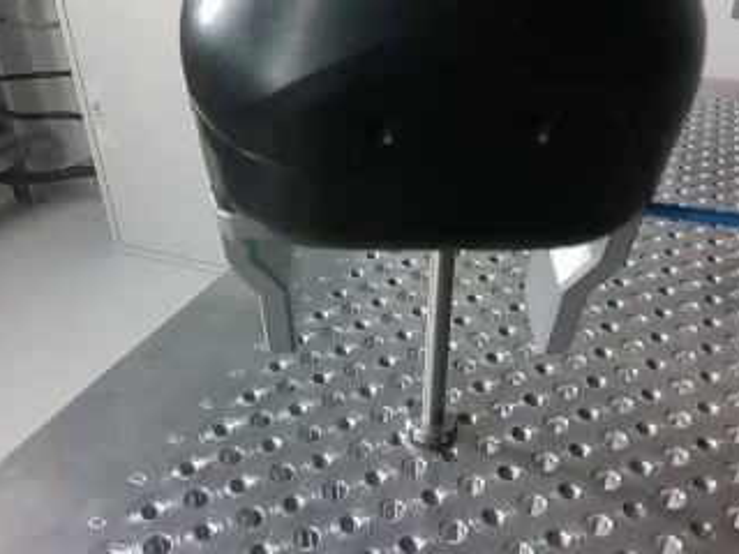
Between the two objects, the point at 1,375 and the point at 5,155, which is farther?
the point at 5,155

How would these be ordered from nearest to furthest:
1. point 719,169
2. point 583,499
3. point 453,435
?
point 583,499 → point 453,435 → point 719,169

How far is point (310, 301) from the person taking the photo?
33.0 cm

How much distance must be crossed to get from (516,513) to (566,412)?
2.19 inches

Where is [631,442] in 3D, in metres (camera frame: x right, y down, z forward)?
(0.093, 0.059, 0.251)

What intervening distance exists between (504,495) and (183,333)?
0.503 feet

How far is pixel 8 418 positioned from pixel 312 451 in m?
1.213

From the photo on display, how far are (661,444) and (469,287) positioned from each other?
11.8 centimetres

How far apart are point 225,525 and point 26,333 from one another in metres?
1.431

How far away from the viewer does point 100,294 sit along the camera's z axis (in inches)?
63.26

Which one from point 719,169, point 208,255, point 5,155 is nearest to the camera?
point 719,169

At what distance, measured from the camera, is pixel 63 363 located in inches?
54.80

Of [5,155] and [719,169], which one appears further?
[5,155]

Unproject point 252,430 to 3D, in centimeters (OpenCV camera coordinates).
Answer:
(-4.2, 5.6, 25.4)

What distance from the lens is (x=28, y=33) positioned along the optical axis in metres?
1.810

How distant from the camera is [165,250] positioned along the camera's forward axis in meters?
1.709

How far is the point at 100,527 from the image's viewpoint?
218 mm

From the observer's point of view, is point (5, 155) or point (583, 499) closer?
point (583, 499)

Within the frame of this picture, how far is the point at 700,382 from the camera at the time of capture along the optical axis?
278 mm

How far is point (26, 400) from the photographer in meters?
1.301

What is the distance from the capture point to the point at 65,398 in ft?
4.291

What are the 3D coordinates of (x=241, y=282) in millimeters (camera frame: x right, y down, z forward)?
(-63, 3, 342)

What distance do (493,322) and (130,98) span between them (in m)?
1.373
